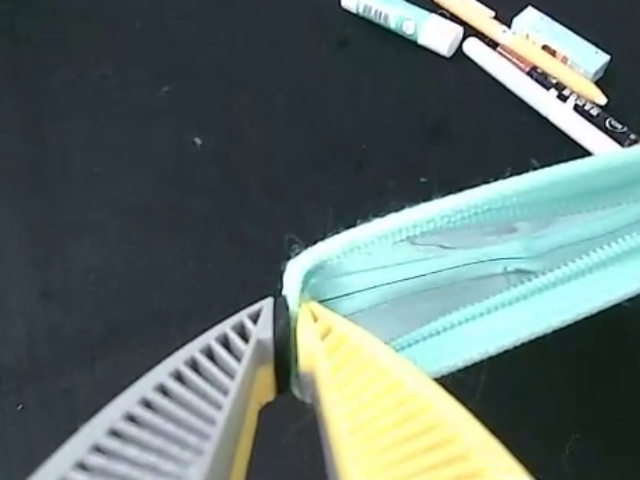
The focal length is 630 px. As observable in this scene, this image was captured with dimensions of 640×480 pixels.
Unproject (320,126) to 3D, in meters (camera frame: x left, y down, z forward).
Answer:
(0.000, -0.068, 0.378)

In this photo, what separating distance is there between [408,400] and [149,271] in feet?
0.906

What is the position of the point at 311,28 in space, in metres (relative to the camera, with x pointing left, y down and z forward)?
(0.005, -0.139, 0.409)

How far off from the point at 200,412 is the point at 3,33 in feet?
1.396

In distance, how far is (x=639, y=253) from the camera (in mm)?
158

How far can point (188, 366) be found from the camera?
10.6 centimetres

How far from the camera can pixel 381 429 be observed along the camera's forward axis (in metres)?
0.091

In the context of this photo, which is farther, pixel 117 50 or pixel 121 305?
pixel 117 50

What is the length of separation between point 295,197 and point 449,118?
10.3 cm

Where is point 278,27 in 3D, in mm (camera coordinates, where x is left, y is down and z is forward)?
(27, -141, 411)

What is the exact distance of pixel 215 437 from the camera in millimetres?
91

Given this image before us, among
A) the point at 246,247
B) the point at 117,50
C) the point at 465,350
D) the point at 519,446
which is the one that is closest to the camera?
the point at 465,350

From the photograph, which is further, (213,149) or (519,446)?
(213,149)

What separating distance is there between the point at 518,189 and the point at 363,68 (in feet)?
0.870

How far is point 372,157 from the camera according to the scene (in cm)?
36.6

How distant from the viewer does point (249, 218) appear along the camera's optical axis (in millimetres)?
357

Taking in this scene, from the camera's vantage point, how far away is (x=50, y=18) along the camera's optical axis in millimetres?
432

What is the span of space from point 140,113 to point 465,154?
202 mm

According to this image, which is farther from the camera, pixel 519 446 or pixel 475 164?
pixel 475 164

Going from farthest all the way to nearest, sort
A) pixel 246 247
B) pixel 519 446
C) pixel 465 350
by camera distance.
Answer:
pixel 246 247
pixel 519 446
pixel 465 350

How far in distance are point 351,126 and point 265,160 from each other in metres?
0.055

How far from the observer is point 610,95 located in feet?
1.208

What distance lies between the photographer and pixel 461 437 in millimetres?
88
